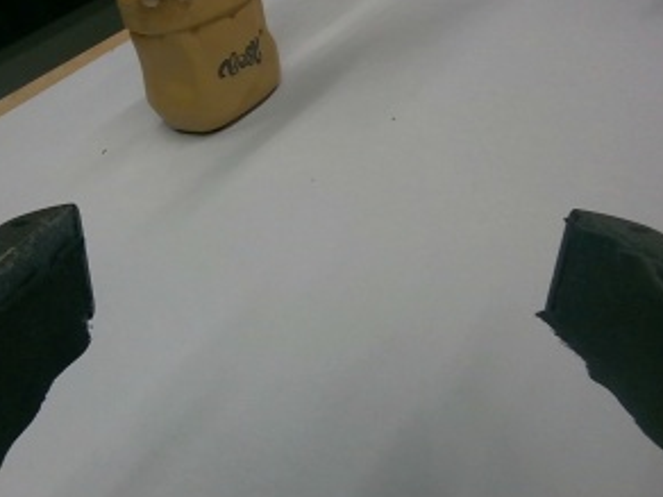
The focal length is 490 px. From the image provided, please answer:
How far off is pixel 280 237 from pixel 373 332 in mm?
64

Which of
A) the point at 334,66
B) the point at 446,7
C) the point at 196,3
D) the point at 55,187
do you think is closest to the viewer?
the point at 196,3

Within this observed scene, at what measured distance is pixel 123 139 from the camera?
0.978ft

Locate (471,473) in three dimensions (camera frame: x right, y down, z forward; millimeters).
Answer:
(37, 60, 135)

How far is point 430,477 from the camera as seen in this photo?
0.136m

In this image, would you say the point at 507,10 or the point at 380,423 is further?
the point at 507,10

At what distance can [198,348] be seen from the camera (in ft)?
0.581

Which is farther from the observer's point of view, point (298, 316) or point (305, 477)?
point (298, 316)

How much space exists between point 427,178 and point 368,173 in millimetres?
27

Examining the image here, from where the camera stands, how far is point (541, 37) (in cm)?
29.6

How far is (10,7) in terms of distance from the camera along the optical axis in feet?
4.626

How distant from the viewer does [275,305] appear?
0.186 metres

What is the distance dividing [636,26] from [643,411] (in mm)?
285

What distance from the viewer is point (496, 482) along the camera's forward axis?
5.23 inches

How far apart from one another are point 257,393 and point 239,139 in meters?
0.160

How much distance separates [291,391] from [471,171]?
12.6 cm

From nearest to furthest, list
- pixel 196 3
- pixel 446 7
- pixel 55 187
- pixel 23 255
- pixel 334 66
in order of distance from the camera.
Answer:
pixel 23 255, pixel 196 3, pixel 55 187, pixel 334 66, pixel 446 7

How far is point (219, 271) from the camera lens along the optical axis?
7.99 inches

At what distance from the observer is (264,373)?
0.543 feet

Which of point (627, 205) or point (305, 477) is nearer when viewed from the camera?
point (305, 477)

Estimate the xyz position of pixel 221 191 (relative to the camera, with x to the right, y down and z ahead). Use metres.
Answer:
(-0.055, -0.028, 0.242)

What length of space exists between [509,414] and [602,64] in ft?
0.673

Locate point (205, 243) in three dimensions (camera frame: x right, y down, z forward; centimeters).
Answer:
(-5.7, -0.2, 21.7)
